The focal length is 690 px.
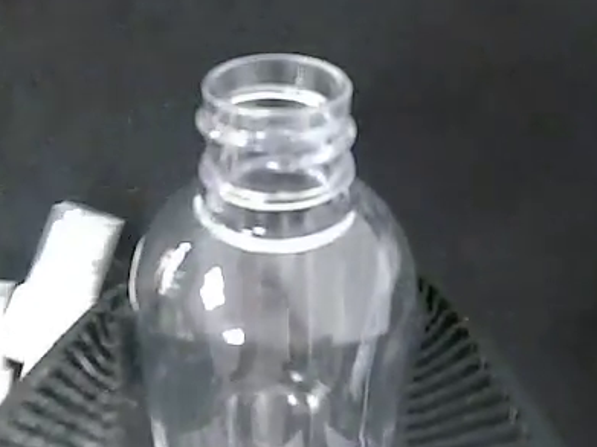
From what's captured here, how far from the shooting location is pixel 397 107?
0.624 ft

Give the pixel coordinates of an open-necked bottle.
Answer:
(277, 151)

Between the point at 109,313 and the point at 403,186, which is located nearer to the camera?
the point at 109,313

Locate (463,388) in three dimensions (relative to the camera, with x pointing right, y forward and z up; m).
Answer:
(0.024, 0.103, -0.024)

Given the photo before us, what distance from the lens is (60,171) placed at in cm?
20.0

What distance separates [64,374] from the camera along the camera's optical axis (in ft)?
0.34

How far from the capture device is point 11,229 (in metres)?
0.20

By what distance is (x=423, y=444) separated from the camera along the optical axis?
0.313ft

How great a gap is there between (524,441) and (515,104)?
117 millimetres

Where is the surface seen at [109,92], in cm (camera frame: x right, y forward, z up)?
(-5.5, 19.9, 3.8)

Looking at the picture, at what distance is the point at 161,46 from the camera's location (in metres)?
0.20

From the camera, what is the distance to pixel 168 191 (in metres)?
0.20

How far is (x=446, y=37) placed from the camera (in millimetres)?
189

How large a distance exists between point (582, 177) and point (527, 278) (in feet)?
0.10

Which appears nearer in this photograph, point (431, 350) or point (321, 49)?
point (431, 350)

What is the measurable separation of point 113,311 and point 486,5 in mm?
131

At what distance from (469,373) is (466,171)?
3.62 inches

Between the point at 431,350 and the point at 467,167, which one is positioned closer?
the point at 431,350
